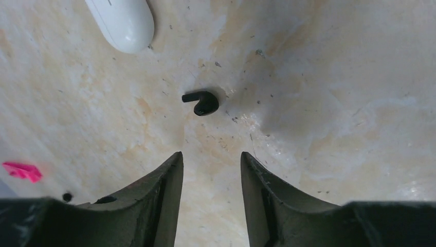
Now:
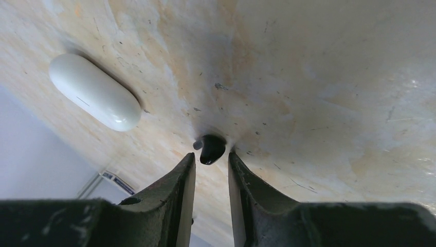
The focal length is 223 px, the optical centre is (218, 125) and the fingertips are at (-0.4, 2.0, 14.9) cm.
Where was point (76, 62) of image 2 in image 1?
out of view
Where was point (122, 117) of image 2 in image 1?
[135, 36]
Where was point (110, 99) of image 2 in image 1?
[136, 12]
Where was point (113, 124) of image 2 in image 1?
[119, 39]
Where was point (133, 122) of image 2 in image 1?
[136, 48]
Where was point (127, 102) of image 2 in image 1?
[148, 26]
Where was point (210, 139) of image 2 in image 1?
[209, 95]
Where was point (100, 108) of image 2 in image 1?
[122, 14]
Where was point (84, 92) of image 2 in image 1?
out of view
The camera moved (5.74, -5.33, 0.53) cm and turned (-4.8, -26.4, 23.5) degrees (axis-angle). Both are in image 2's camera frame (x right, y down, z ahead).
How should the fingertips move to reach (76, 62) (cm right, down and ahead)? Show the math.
Match in image 1: out of view, so can't triangulate
Depth by eye ≈ 13.9 cm
Right of the camera ≈ -9.0 cm
Down from the camera ≈ -4.0 cm
Offset = (right, down, depth) - fingertips = (-9.0, -4.0, 13.9) - (-0.4, 2.0, 14.9) = (-8.6, -6.0, -1.0) cm
Would the fingertips close on that exact spot? no
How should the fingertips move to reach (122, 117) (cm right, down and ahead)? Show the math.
Match in image 1: (135, 36)
Lens distortion: small
With the camera's turn undone = (135, 36) rotated by (4.8, 26.4, -23.5) degrees = (208, 41)
Shift in x = 208 - 122 = 86 px
Pixels from centre = 208 - 218 = -10 px
Depth = (focal length * move right - pixels from centre * move ahead) / shift = (223 * 5.74 - (-10) * 0.53) / 86 = (1280.02 - (-5.3)) / 86 = 1285.32 / 86 = 14.9 cm
Right of the camera = (x - centre x) * depth / focal length = (122 - 218) * 14.9 / 223 = -6.4 cm
Down from the camera = (y - centre y) * depth / focal length = (117 - 125) * 14.9 / 223 = -0.5 cm
Offset = (right, down, depth) - fingertips = (-6.4, -0.5, 14.9) - (-0.4, 2.0, 14.9) = (-6.0, -2.5, 0.0) cm
Would the fingertips close on that exact spot? no
